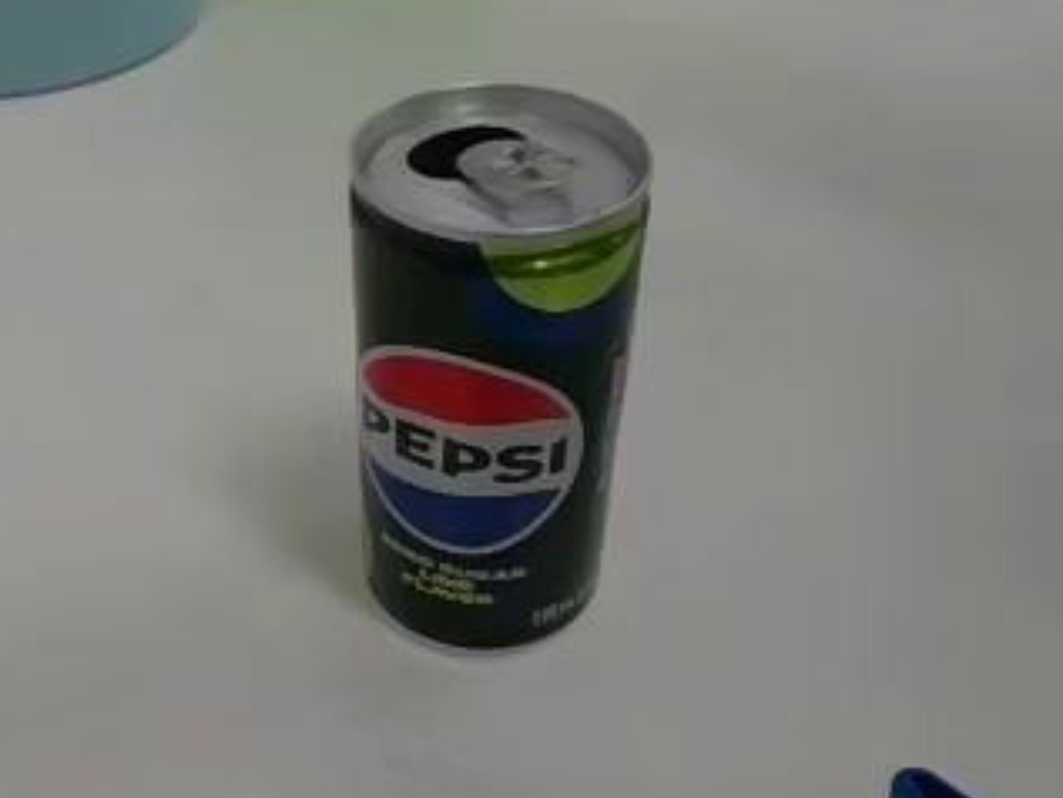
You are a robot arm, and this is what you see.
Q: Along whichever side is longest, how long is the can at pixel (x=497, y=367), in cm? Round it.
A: 11 cm
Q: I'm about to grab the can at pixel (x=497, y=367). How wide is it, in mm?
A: 49 mm
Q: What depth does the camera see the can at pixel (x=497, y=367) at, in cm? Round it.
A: 23 cm
